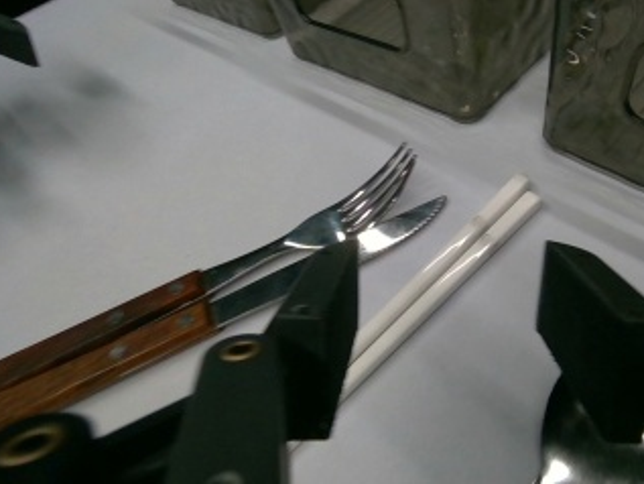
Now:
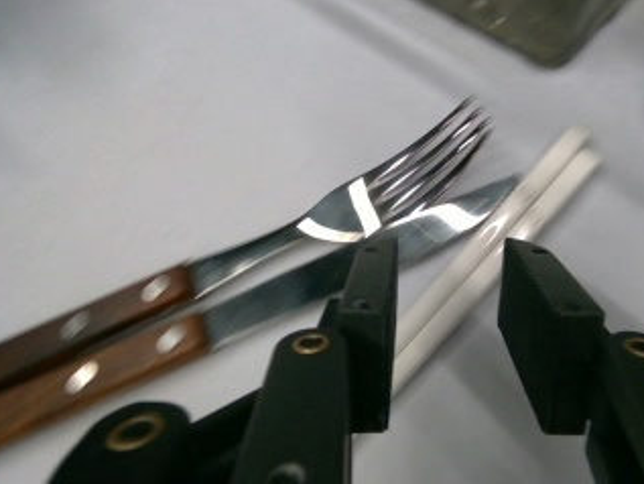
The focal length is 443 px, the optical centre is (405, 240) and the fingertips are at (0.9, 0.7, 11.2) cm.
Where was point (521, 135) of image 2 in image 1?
[452, 170]
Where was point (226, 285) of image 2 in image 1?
[229, 287]
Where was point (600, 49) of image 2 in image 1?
[504, 108]
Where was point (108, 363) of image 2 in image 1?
[135, 342]
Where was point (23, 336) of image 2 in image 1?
[74, 328]
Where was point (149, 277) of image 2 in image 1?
[170, 282]
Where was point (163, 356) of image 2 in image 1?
[176, 336]
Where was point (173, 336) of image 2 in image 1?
[184, 322]
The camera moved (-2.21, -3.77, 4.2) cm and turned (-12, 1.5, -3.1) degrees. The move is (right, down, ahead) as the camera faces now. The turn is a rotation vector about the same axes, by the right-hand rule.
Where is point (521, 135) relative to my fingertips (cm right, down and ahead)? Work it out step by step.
Match in image 1: (452, 170)
Lens distortion: small
With the camera's turn undone = (452, 170) rotated by (12, -1.5, 3.1) degrees = (449, 73)
Disparity in x = 449 - 521 = -72 px
Pixels from centre = 449 - 405 = 44 px
Depth = (focal length * move right - pixels from centre * move ahead) / disparity = (443 * (-2.21) - 44 * 4.2) / (-72) = (-979.03 - 184.8) / (-72) = -1163.83 / (-72) = 16.2 cm
Right of the camera = (x - centre x) * depth / focal length = (521 - 405) * 16.2 / 443 = 4.2 cm
Down from the camera = (y - centre y) * depth / focal length = (135 - 240) * 16.2 / 443 = -3.8 cm
Offset = (right, down, depth) - fingertips = (4.2, -3.8, 16.2) - (0.9, 0.7, 11.2) = (3.3, -4.5, 5.0) cm
Between the fingers? no
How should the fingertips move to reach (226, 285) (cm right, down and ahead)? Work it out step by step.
Match in image 1: (229, 287)
Lens distortion: small
With the camera's turn undone = (229, 287) rotated by (12, -1.5, 3.1) degrees = (215, 184)
Disparity in y = 184 - 285 = -101 px
Pixels from centre = 184 - 240 = -56 px
Depth = (focal length * move down - pixels from centre * move ahead) / disparity = (443 * (-3.77) - (-56) * 4.2) / (-101) = (-1670.11 - (-235.2)) / (-101) = -1434.91 / (-101) = 14.2 cm
Right of the camera = (x - centre x) * depth / focal length = (226 - 405) * 14.2 / 443 = -5.7 cm
Down from the camera = (y - centre y) * depth / focal length = (285 - 240) * 14.2 / 443 = 1.4 cm
Offset = (right, down, depth) - fingertips = (-5.7, 1.4, 14.2) - (0.9, 0.7, 11.2) = (-6.6, 0.7, 3.0) cm
Between the fingers? no
